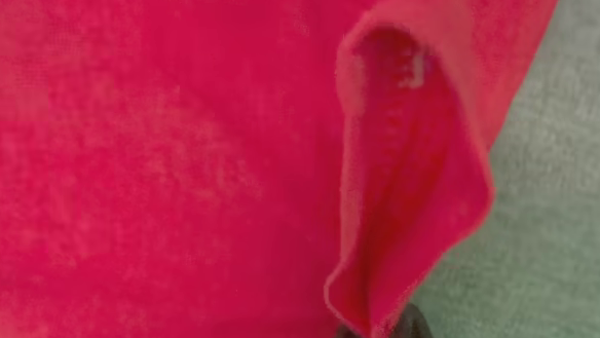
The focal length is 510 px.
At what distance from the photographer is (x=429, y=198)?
0.086 metres

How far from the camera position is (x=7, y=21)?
0.351 feet

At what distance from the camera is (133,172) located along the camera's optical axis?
0.331 feet

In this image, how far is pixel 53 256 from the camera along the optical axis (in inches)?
4.06

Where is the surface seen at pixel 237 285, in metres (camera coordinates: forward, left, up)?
(0.095, 0.011, -0.022)

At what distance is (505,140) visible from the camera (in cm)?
9.3

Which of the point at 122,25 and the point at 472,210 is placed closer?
the point at 472,210

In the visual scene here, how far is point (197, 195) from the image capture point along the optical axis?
9.8 cm

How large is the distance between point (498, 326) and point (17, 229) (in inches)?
3.72

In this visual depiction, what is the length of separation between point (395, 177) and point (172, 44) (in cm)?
4.8

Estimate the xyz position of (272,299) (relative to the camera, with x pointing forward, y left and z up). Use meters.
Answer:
(0.094, 0.005, -0.024)

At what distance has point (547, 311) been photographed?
8.9 cm

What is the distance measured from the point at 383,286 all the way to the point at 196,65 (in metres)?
0.053

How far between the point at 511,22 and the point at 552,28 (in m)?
0.011

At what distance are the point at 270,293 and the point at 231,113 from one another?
34mm

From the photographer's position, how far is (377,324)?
3.19 inches

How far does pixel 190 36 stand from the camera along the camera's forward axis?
99 mm

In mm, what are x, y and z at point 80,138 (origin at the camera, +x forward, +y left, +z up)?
(103, 41, 5)

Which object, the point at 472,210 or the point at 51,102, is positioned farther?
the point at 51,102

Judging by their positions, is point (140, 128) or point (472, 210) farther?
point (140, 128)

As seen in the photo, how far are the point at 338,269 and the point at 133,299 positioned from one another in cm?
4.1
